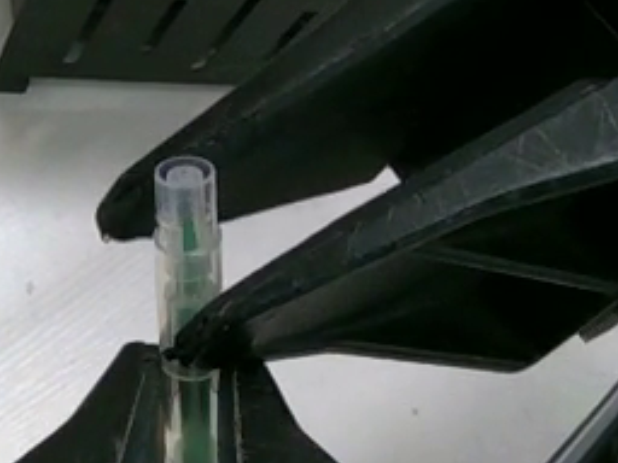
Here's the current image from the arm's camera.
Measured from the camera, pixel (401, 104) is 0.162 m away.
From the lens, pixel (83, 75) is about 0.444 m away.
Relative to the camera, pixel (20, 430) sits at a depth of 0.402 m.
